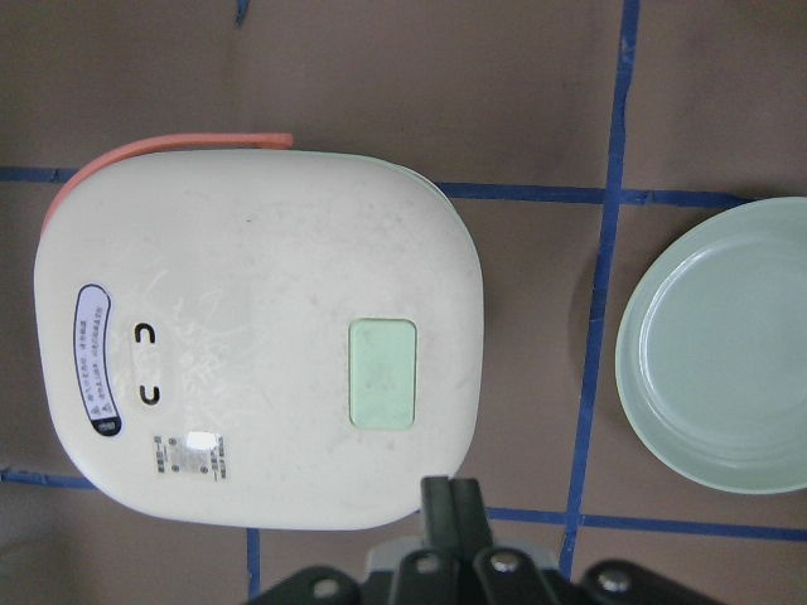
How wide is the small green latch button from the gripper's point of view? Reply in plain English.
Probably around 25 mm.
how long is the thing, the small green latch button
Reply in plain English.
Estimated 45 mm.
